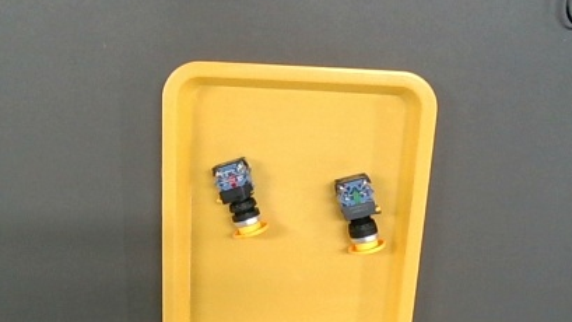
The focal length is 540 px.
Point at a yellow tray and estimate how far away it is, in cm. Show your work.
Pixel: (274, 305)
Edges: (162, 215), (422, 230)
Size in pixels = √((422 − 162)² + (230 − 215)²) = 260 px
Physical size ≈ 26.3 cm
Depth = focal length × physical size / size in pixels = 540 × 26.3 / 260 = 54.6 cm
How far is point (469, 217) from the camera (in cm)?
56.6
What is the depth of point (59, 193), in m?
0.586
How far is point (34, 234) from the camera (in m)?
0.599
